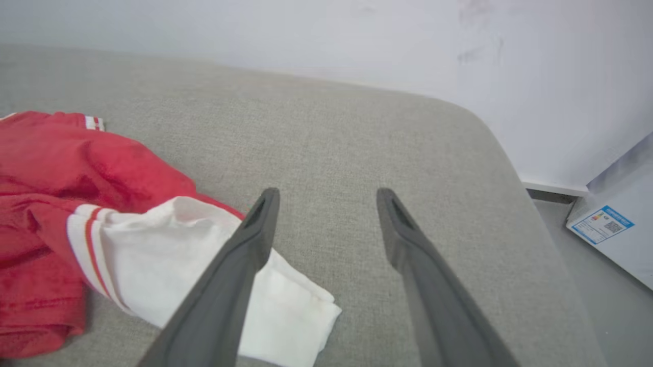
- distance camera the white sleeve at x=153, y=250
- 0.137 m
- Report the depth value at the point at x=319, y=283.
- 0.178 m
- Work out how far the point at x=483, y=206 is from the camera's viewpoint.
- 0.247 m
